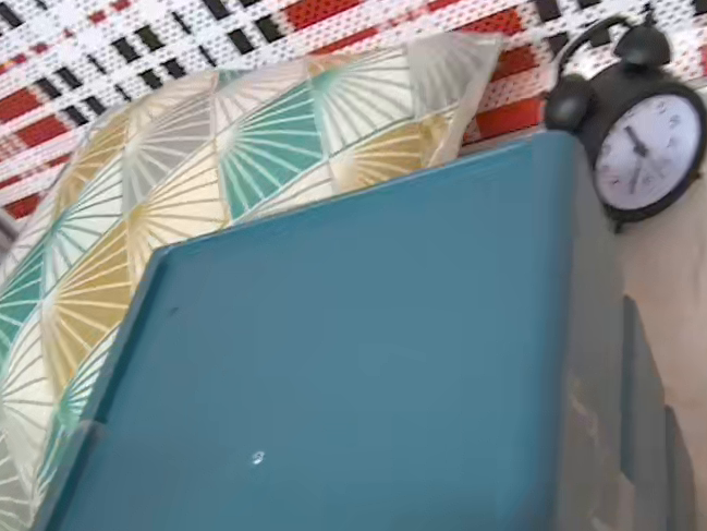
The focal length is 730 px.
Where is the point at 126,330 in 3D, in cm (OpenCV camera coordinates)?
(-9.1, 2.6, 30.3)

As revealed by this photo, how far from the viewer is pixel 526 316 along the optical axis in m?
0.20

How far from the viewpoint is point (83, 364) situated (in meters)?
0.45

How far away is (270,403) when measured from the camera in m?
0.23

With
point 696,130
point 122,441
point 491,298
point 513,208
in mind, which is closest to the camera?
point 491,298

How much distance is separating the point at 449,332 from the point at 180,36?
1.807ft

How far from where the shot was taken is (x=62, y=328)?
46.8 centimetres

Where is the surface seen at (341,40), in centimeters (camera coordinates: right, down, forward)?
(-0.7, -17.2, 66.1)

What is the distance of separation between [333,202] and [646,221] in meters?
0.29

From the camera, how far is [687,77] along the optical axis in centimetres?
58.9

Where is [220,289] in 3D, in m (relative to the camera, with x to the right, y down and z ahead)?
(-0.051, 0.010, 0.292)

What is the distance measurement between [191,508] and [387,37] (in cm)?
49.9

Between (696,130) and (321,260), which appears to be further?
(696,130)

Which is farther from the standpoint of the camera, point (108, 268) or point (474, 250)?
point (108, 268)

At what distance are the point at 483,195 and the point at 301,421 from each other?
3.57 inches

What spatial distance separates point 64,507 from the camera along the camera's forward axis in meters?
0.26

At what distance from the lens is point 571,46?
0.62m

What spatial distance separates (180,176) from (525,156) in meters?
0.31

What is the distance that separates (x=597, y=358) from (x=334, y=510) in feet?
0.30

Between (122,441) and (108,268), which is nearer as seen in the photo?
(122,441)

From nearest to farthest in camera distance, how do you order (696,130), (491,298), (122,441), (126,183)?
(491,298) → (122,441) → (696,130) → (126,183)

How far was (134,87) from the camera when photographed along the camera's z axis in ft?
2.46

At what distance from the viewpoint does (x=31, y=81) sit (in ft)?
2.53
